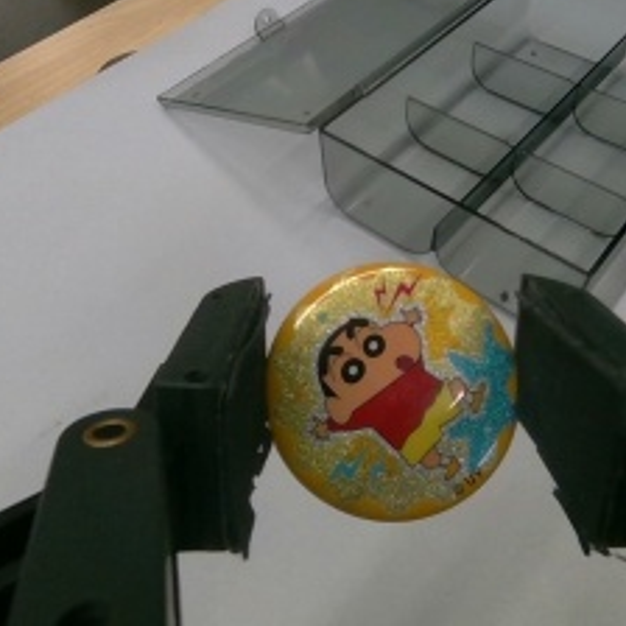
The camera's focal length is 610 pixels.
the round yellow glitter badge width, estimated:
4 cm
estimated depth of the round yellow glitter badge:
9 cm
